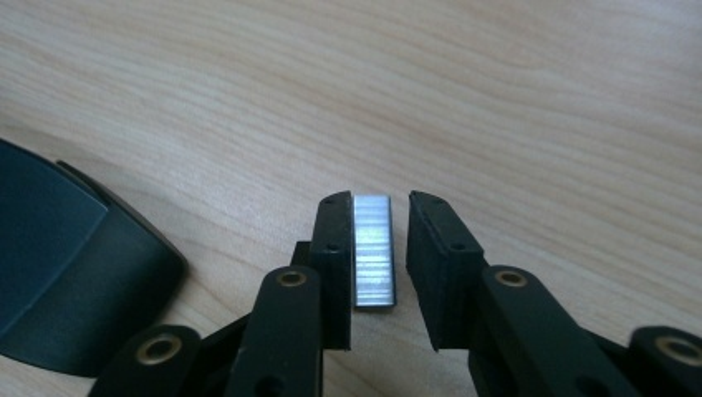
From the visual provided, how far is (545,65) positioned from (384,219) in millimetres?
110

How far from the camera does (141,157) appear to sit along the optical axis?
0.133 m

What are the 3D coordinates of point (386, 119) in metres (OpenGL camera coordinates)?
(0.014, 0.030, -0.140)

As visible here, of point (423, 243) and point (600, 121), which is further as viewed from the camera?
point (600, 121)

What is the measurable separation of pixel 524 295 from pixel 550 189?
0.269 ft

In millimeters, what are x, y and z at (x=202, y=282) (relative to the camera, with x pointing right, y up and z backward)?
(-48, -27, -117)

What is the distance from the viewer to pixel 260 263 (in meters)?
0.119

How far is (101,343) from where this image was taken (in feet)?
0.327

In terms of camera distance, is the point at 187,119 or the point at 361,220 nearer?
the point at 361,220

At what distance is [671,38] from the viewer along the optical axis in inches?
6.22

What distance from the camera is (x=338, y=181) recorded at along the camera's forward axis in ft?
0.429

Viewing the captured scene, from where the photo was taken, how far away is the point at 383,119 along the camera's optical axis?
140 mm

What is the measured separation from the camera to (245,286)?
116mm

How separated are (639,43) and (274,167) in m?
0.167

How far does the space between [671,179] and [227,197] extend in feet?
0.534

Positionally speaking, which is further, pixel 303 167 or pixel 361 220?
pixel 303 167

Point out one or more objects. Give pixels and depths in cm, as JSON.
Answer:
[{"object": "stapler", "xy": [70, 268], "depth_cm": 10.3}]

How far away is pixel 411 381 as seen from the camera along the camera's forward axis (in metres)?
0.107
